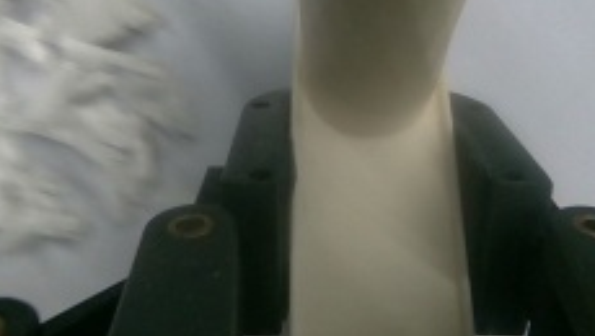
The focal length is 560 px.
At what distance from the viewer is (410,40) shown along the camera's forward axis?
8.1 centimetres

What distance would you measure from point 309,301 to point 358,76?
35 mm

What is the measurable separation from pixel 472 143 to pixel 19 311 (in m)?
0.066

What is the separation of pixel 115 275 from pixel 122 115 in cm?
4.3

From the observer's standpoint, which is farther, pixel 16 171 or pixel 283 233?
pixel 16 171

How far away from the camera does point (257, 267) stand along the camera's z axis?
0.080 m

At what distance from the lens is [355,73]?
88mm

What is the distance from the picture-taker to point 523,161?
83 millimetres

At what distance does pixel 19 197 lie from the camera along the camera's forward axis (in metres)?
0.139

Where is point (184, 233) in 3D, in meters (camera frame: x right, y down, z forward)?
(-0.014, 0.008, 0.073)

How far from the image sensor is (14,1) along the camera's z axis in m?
0.152

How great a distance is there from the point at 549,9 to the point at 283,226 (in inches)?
8.46

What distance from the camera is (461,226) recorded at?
3.33 inches

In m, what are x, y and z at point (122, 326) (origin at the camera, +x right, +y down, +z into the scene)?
(-0.017, 0.016, 0.058)

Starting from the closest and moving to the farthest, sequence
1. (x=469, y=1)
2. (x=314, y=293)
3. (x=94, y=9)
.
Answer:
(x=314, y=293) < (x=94, y=9) < (x=469, y=1)

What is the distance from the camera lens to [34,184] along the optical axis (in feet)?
0.462

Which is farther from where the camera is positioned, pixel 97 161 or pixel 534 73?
pixel 534 73

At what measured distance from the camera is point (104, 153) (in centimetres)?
15.0

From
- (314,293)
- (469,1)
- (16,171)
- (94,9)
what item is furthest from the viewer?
(469,1)

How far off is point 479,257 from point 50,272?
101 mm

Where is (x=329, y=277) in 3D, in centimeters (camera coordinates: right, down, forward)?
(0.5, 1.5, 8.1)

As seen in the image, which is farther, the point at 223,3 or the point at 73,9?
the point at 223,3
